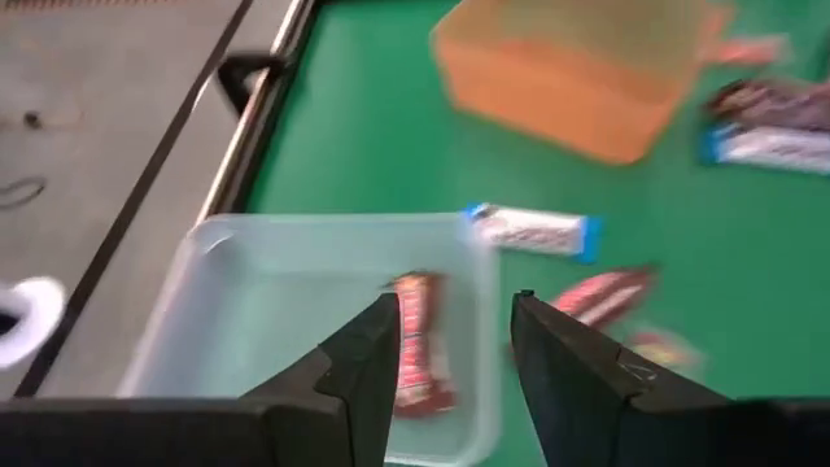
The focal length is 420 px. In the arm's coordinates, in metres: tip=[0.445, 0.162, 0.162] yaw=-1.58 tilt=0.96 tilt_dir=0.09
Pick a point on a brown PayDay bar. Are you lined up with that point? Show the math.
Brown PayDay bar: at (424, 396)
Spot straight below the gripper: (479, 422)
Error right in the image ≈ -0.029 m
Error up in the image ≈ 0.013 m
Image right, in the arm's axes = (cos(yaw), sin(yaw)) = (cos(-1.58), sin(-1.58)) = (-0.009, -1.000)
Image up, in the arm's axes = (-sin(yaw), cos(yaw)) = (1.000, -0.009)
Move = error right * image right + error up * image up = -0.029 * (-0.009, -1.000) + 0.013 * (1.000, -0.009) = (0.013, 0.029) m
Target = tip + move = (0.445, 0.162) + (0.013, 0.029) = (0.458, 0.191) m
Length of the move = sqrt(0.013^2 + 0.029^2) = 0.032 m
Lined up (within 0.02 m)? 0.032 >= 0.02, so no
